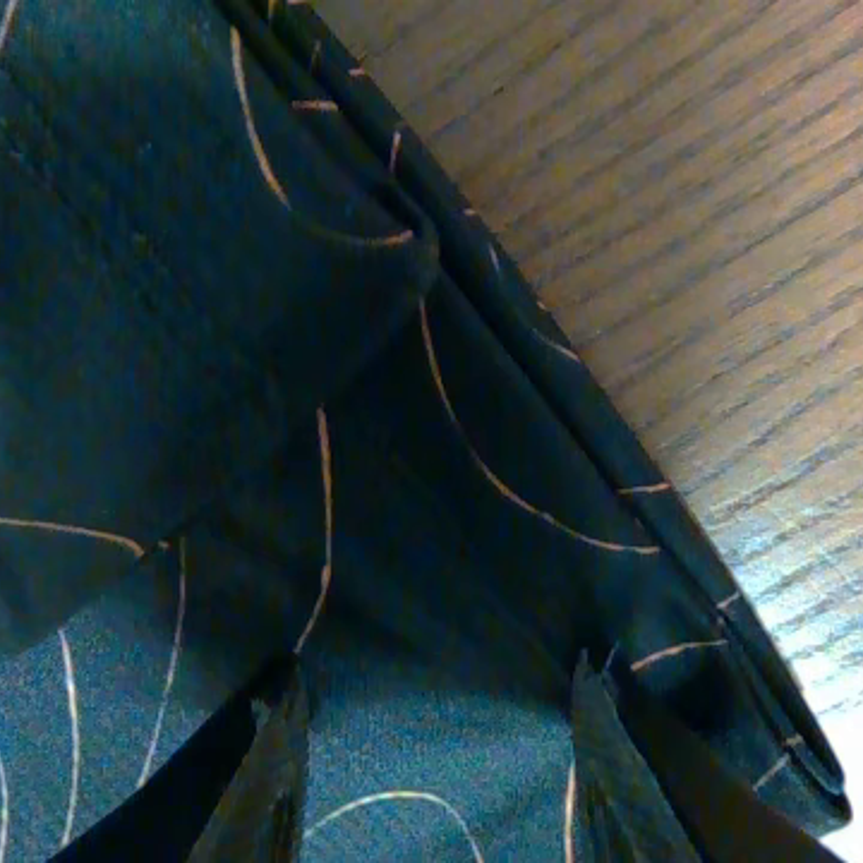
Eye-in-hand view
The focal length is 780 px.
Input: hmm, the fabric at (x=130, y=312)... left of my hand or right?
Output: left
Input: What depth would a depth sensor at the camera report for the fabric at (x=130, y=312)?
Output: 8.8 centimeters
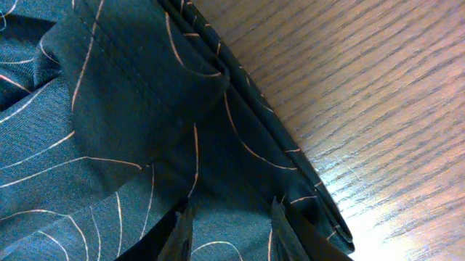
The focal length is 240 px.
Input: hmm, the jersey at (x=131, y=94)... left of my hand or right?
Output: left
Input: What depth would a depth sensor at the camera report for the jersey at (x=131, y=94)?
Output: 8.8 centimeters
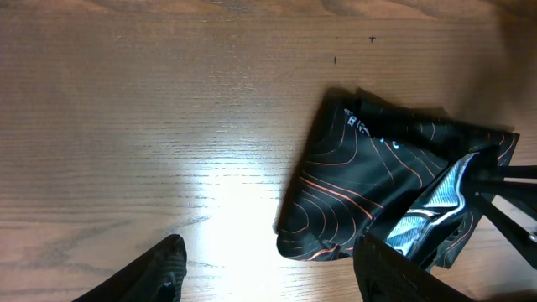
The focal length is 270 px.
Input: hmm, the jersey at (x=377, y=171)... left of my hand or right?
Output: right
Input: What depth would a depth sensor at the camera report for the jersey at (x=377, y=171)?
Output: 25.9 centimeters
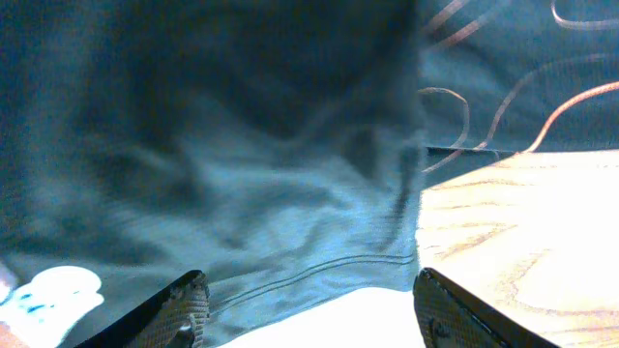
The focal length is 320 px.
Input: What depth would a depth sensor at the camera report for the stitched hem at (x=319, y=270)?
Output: 14.5 centimeters
